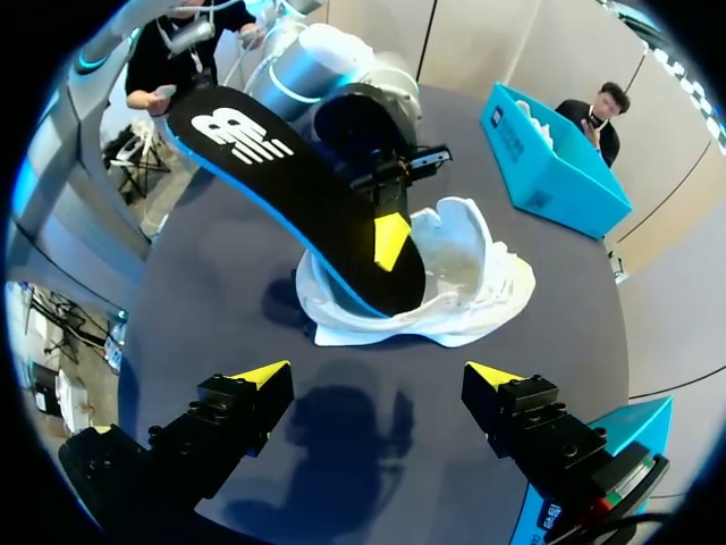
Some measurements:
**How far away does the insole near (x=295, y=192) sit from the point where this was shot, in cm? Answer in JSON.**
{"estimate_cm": 11.5}

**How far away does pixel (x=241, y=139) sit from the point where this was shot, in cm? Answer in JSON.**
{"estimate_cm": 9.2}

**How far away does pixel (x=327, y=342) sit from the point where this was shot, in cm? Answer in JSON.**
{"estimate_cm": 24.9}

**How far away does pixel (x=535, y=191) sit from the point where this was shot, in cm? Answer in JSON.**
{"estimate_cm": 33.8}

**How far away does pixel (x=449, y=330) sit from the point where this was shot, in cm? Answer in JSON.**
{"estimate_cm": 23.6}

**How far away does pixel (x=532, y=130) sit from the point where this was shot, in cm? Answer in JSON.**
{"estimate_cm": 30.6}

